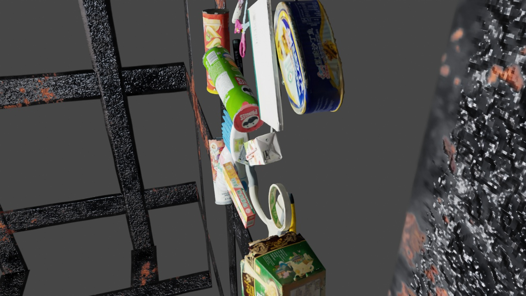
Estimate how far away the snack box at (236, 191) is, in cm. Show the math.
Edges: (224, 163), (252, 225)
True size across the view ~ 17.2 cm
Size in the image = sqrt((252 - 224)**2 + (225 - 163)**2) = 68 px
Focal length ~ 380 px
Depth = focal length * true size / size in the image = 380 * 17.2 / 68 = 96.1 cm
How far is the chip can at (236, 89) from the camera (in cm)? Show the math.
Edges: (211, 48), (254, 130)
True size across the view ~ 20.6 cm
Size in the image = sqrt((254 - 211)**2 + (130 - 48)**2) = 93 px
Depth = focal length * true size / size in the image = 380 * 20.6 / 93 = 84.2 cm
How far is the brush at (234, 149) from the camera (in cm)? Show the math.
Edges: (224, 109), (247, 191)
True size across the view ~ 22.3 cm
Size in the image = sqrt((247 - 224)**2 + (191 - 109)**2) = 85 px
Depth = focal length * true size / size in the image = 380 * 22.3 / 85 = 99.7 cm
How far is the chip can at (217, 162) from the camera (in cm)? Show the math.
Edges: (218, 139), (224, 205)
True size across the view ~ 21.6 cm
Size in the image = sqrt((224 - 218)**2 + (205 - 139)**2) = 66 px
Depth = focal length * true size / size in the image = 380 * 21.6 / 66 = 124.4 cm
